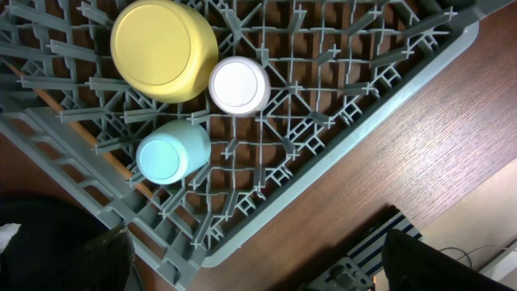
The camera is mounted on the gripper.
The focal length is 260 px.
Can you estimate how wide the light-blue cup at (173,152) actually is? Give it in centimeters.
5.9
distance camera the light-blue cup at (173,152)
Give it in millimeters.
278
